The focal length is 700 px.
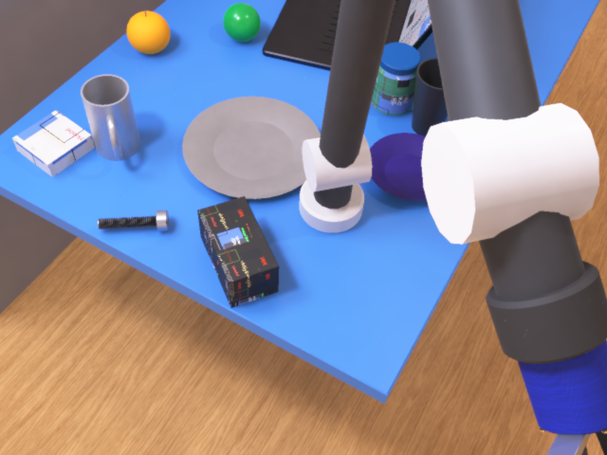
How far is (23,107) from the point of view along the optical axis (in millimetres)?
1376

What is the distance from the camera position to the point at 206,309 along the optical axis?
163.2 centimetres

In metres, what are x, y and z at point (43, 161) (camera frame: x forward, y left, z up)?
(1.035, 0.380, 0.096)

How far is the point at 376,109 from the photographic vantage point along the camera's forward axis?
1165 mm

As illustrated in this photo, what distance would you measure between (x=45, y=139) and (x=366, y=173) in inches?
19.28

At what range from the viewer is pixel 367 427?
1477 mm

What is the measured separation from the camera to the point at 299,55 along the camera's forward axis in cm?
122.9

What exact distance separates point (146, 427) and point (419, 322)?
771 millimetres

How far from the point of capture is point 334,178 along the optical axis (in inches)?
36.56

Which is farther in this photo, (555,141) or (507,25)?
(507,25)

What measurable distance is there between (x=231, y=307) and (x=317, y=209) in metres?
0.186

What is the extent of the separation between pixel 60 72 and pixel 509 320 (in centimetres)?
124.2

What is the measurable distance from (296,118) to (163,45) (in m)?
0.274

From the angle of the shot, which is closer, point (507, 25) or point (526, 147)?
point (526, 147)

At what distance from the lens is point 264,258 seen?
0.906m

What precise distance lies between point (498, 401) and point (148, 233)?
0.917 meters

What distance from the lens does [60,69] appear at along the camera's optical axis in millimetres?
1420

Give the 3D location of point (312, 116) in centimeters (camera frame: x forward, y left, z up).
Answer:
(115.7, -1.5, 18.5)

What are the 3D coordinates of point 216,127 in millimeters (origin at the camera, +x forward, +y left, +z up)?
(1120, 138, 160)

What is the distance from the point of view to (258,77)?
120.8cm
